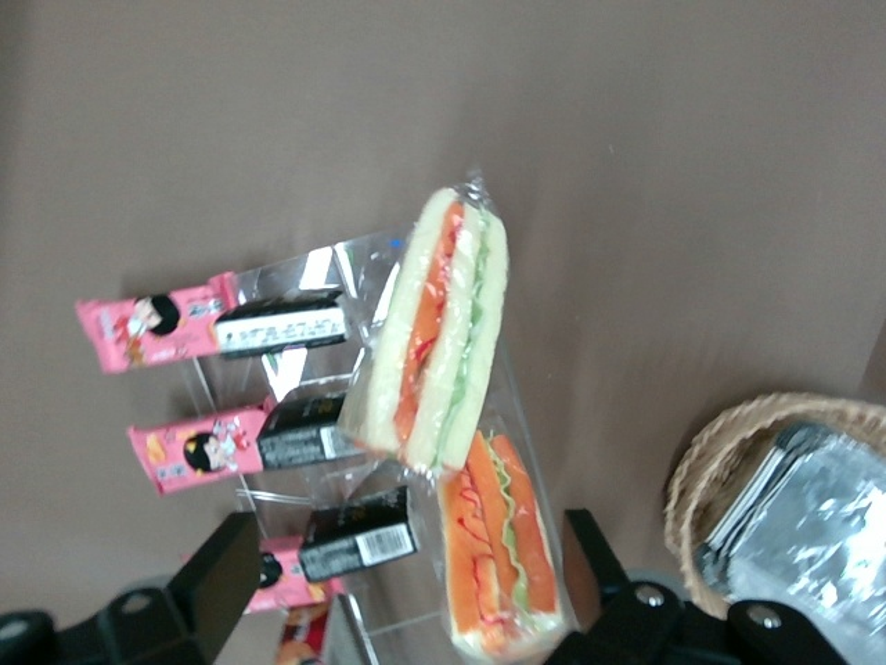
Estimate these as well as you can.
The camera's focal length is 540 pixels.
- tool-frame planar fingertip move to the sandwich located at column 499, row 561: right: 3 cm, then down: 6 cm
